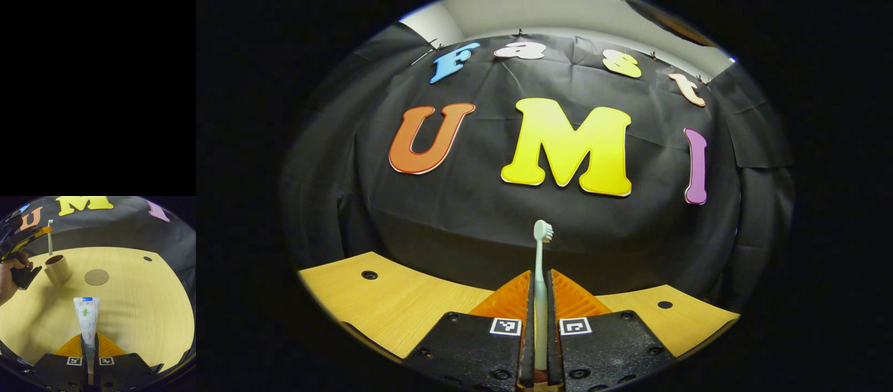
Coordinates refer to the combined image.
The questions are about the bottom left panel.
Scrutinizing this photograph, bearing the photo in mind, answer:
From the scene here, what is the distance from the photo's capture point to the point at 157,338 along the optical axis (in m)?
0.169

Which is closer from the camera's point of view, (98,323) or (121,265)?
(98,323)

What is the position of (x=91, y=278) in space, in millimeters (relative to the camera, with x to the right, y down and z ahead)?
(-25, -65, 318)

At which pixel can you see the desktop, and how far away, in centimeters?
(134,305), 24.2 centimeters

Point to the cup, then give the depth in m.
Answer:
(58, 268), 0.262 m

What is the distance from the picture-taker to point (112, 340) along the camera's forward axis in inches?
7.19

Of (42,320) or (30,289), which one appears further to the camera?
(30,289)

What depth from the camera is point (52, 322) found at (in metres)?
0.214

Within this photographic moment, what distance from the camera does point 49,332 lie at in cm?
19.4

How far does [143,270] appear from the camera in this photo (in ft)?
1.127

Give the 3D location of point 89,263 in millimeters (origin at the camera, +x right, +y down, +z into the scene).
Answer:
(-38, -164, 387)

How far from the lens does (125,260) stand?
0.394m

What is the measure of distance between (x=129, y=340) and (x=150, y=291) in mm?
200

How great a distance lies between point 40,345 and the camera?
0.165 m

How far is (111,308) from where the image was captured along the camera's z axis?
23.9cm

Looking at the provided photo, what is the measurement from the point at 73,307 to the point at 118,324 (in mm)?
137

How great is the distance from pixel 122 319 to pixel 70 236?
61.1 cm

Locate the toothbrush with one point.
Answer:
[49,236]

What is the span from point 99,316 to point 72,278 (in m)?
0.198

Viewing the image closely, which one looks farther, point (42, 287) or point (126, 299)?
point (42, 287)
